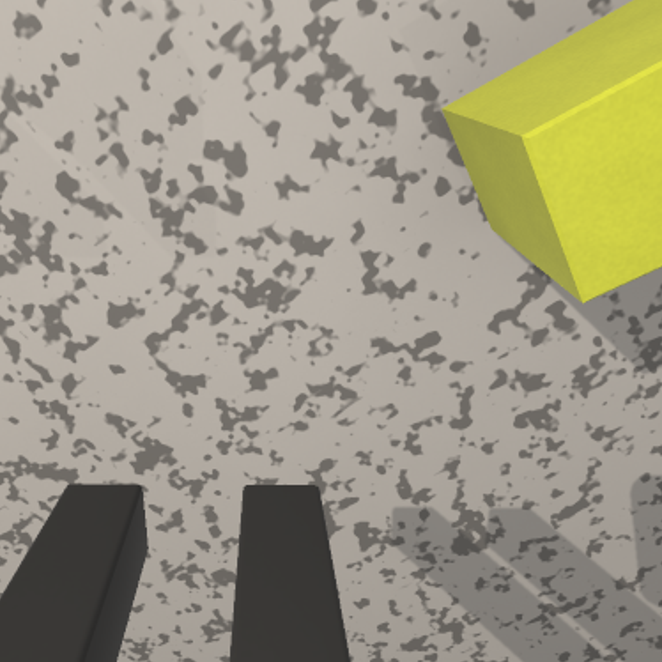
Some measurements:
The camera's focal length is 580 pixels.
<question>What is the distance between the camera and the block at column 629, row 131 (m)? Just the number.</question>
<answer>0.08</answer>
<question>What's the camera's distance to the surface at column 620, row 225 (m)? Just the number.</question>
<answer>0.09</answer>
<question>distance from the surface at column 638, row 53 to the surface at column 498, row 250 (m)? Just the number.</question>
<answer>0.05</answer>
<question>The surface at column 620, row 225 from the surface at column 514, row 266, distance (m)? Just the number.</question>
<answer>0.05</answer>
